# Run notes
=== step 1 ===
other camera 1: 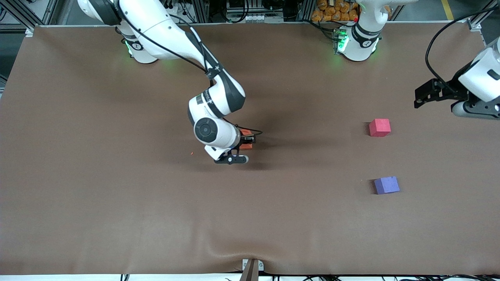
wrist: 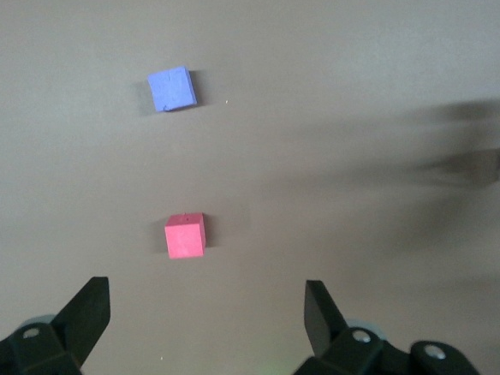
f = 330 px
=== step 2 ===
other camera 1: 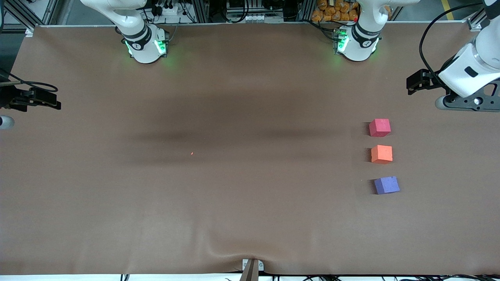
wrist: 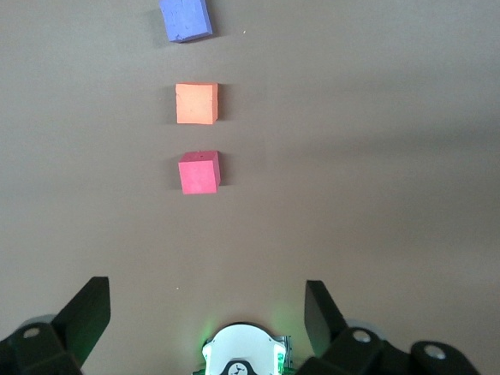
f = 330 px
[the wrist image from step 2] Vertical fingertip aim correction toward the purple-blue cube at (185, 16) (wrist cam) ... up
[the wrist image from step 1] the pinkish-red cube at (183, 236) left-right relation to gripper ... left
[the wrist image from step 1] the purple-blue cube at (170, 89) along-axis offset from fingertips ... 37.1 cm
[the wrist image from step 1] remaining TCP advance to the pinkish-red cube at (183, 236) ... 39.7 cm
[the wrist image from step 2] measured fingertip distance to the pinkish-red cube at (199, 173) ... 40.9 cm
